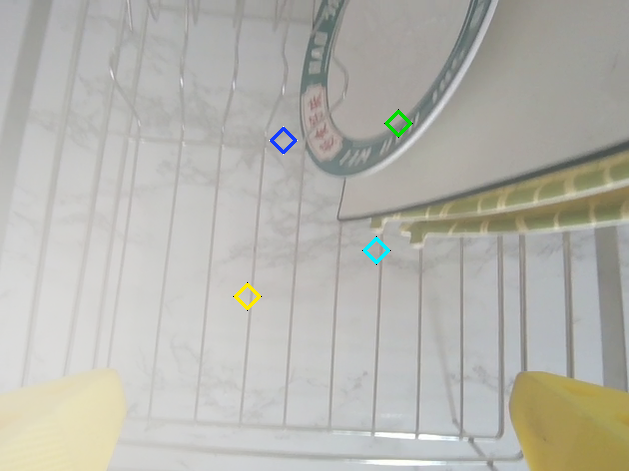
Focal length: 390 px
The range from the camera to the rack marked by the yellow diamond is two hundred ninety-seven millimetres.
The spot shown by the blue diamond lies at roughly three hundred seventeen millimetres from the camera.
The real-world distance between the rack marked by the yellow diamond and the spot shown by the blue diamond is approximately one hundred twenty-eight millimetres.
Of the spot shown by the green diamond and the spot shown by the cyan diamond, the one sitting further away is the spot shown by the cyan diamond.
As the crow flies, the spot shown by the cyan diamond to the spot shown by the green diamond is one hundred seventeen millimetres.
